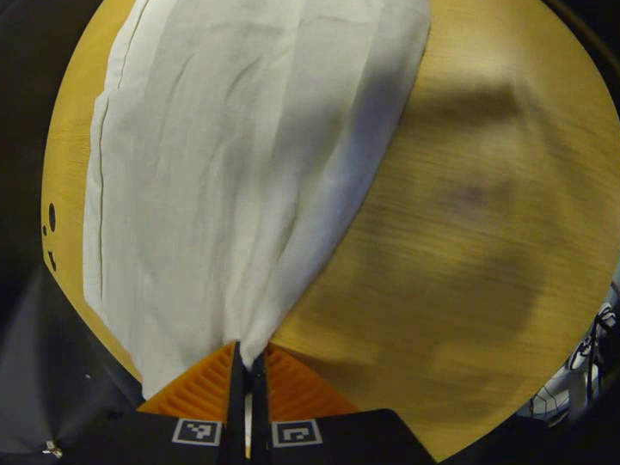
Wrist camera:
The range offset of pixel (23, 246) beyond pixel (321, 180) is 25.5 centimetres.
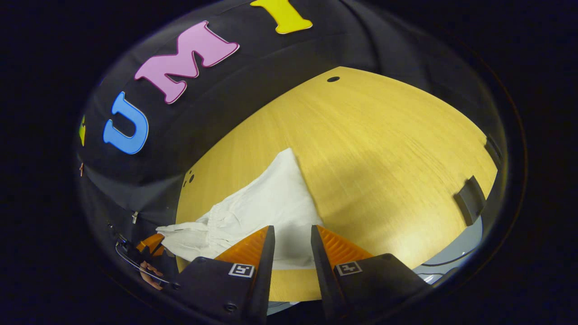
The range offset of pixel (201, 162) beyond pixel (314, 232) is 56.8 centimetres.
